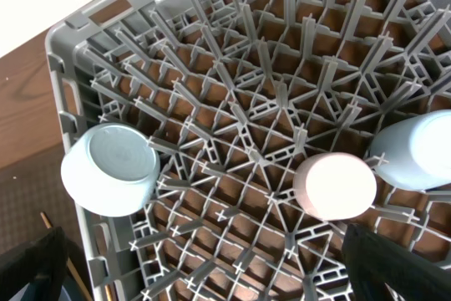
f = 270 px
[request] Which direction in the picture, right or left, would the light blue cup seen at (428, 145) travel if it were pushed directly toward the gripper?
[reply] Left
[request] Would nudging the camera leftward bring the light blue cup closer to the middle of the view?
[reply] No
[request] For someone facing the lens head-on, which arm, right or left, could reach the small white bowl seen at (110, 165) without crossing their body?
[reply] Right
